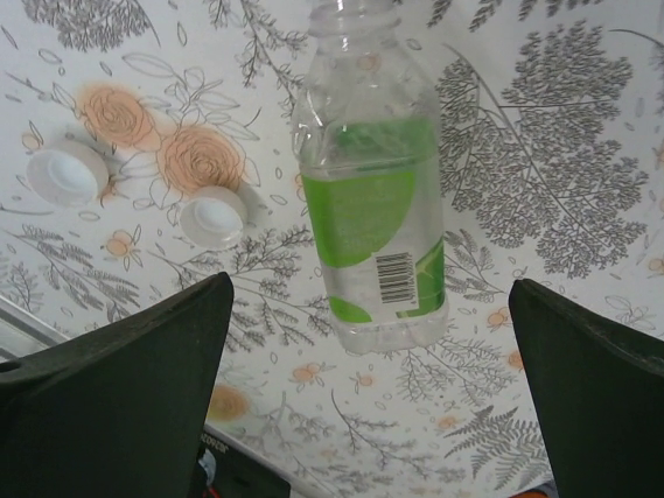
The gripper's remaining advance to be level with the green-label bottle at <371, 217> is 3.3 centimetres.
